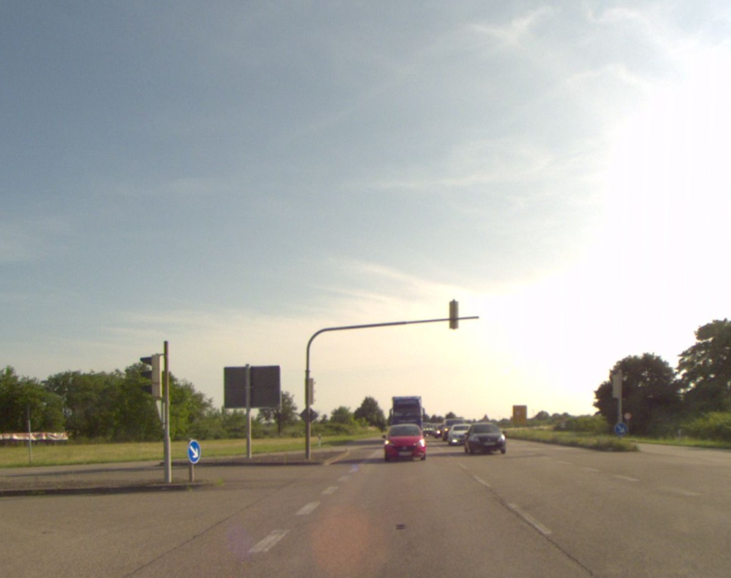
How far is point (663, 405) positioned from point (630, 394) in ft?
17.2

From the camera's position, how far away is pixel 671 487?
12563mm

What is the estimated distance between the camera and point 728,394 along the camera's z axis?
66.1 metres

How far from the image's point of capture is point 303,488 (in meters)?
15.1

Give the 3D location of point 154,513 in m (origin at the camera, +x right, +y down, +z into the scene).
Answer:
(-4.15, 4.41, 11.62)

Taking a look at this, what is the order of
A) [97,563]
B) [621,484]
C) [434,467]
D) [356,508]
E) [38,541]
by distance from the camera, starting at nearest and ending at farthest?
1. [97,563]
2. [38,541]
3. [356,508]
4. [621,484]
5. [434,467]

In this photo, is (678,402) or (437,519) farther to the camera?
(678,402)

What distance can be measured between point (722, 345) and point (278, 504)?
264 feet

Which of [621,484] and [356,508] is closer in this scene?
[356,508]

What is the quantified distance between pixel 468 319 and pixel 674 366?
204 feet

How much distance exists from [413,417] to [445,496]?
121 ft

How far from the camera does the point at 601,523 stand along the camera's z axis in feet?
28.0

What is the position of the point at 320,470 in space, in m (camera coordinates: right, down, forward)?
(-1.52, 6.31, 20.46)

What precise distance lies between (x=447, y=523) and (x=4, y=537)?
278 inches

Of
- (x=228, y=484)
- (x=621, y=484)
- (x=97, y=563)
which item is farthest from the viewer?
(x=228, y=484)

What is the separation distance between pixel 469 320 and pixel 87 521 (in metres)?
16.8

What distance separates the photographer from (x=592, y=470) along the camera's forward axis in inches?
666

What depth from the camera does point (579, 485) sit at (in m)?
13.5

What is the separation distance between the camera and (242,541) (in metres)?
8.41

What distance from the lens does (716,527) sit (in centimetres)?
781

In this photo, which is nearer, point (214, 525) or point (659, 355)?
point (214, 525)

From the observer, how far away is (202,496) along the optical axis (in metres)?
14.3

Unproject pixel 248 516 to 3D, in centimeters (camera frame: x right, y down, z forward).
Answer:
(-215, 418, 1074)
